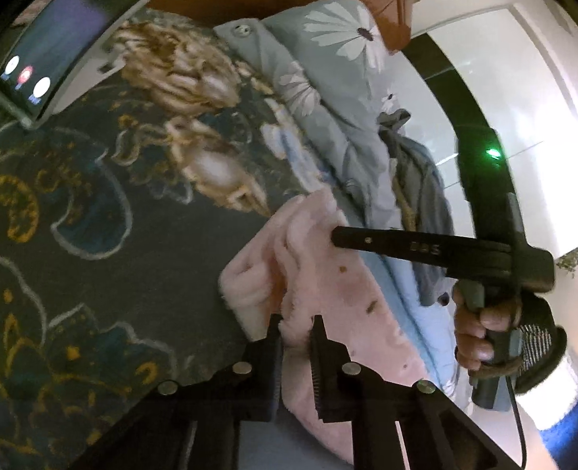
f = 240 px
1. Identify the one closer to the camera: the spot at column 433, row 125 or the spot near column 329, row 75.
spot near column 329, row 75
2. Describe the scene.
Black gripper fingers reach toward a bunched pink cloth lying on a dark, patterned fabric surface. On the right, a hand holds another black gripper device near the cloth. Grey-green fabric with white daisies and a pale wall are visible behind.
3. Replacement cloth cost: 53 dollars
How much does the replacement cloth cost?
The replacement cloth costs 53 dollars.
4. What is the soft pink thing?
It is a piece of soft pink fabric, bunched up at one end.
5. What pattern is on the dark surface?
Flowers and curling swirls
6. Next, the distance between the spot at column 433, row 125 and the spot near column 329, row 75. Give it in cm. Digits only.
136.8
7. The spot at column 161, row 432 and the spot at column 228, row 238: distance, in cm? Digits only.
15.0
